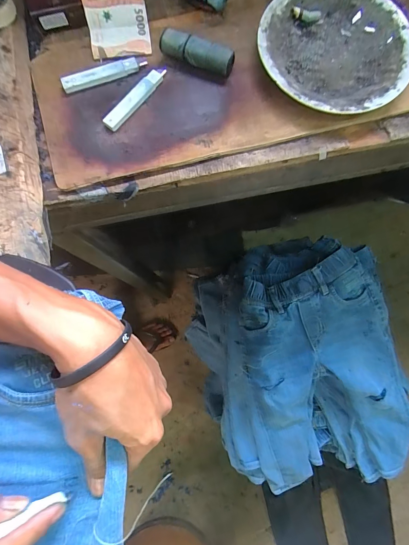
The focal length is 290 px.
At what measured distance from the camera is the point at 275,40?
0.339m

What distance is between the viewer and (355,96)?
0.323 meters

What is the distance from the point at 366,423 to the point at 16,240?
0.744 metres

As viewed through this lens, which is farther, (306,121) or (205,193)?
(205,193)

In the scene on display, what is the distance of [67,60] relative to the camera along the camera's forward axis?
1.167 feet

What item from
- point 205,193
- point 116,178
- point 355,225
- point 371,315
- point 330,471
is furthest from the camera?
point 355,225

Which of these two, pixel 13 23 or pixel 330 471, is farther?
pixel 330 471

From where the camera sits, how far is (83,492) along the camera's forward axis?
0.237m

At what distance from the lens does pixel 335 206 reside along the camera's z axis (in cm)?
114.9

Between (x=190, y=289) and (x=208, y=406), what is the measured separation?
16.72 inches

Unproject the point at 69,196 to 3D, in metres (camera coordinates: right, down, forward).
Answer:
(-0.139, -0.078, 0.320)

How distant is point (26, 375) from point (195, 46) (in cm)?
36.9

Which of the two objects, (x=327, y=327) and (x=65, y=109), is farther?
(x=327, y=327)

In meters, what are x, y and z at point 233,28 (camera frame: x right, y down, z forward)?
(0.038, -0.291, 0.367)

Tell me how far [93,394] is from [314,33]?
1.449 feet

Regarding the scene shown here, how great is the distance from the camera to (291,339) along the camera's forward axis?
22.40 inches

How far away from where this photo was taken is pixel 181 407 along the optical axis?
1.060 metres

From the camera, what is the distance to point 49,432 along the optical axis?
237 mm

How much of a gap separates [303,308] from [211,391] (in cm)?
58.0

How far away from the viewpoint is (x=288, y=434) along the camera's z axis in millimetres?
633

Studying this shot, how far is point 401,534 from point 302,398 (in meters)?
0.837

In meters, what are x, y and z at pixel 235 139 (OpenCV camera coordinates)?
(0.036, -0.145, 0.326)

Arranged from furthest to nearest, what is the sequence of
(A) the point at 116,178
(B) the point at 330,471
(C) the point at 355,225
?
1. (C) the point at 355,225
2. (B) the point at 330,471
3. (A) the point at 116,178
